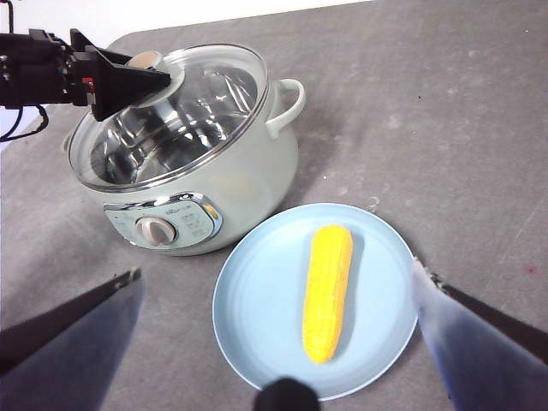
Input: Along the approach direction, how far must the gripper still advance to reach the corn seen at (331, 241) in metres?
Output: 0.218 meters
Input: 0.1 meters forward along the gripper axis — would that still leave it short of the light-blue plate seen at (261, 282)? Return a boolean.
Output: true
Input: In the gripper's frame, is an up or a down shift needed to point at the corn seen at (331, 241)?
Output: down
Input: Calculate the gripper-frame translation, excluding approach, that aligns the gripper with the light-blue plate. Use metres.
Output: 0.020 meters to the left, 0.153 meters down
